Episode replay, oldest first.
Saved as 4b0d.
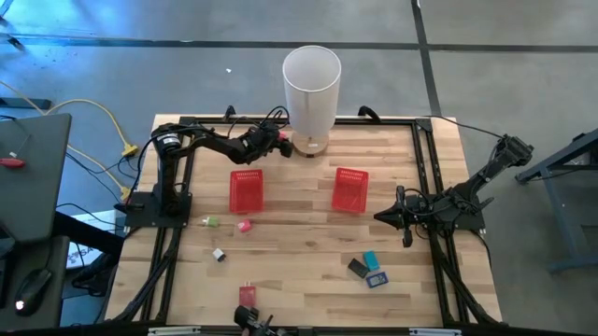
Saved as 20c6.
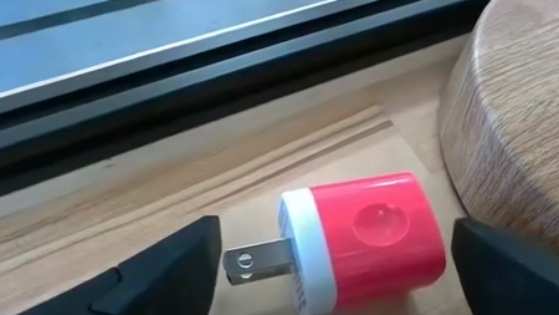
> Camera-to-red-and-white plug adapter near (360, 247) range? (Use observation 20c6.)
3.5 inches
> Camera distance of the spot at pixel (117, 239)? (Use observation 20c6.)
4.7 inches
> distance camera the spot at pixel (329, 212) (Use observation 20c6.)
3.6 inches
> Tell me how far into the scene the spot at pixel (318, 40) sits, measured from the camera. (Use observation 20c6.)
5.6 inches
